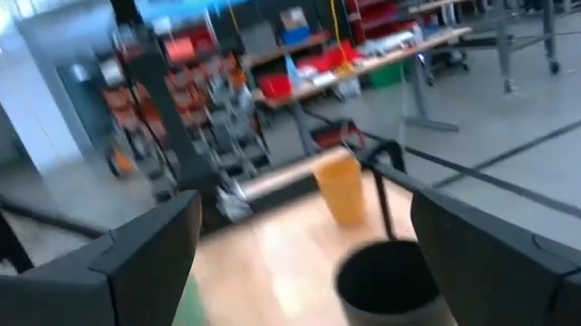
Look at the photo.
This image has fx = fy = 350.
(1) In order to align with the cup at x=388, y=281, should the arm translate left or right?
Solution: Right, as far as I can tell.
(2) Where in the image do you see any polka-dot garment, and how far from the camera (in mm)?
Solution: No polka-dot garment in view, so I can't say.
